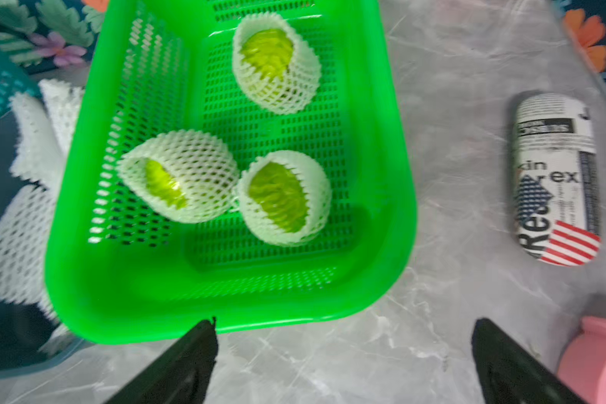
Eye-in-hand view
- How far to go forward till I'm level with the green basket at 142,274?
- In the gripper's forward direction, the gap from the tips to the green basket at 142,274 measures 10.5 centimetres.
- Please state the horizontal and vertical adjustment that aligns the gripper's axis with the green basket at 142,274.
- Aligning the claw with the green basket at 142,274 in the gripper frame takes 17.2 centimetres to the left and 7.6 centimetres down.
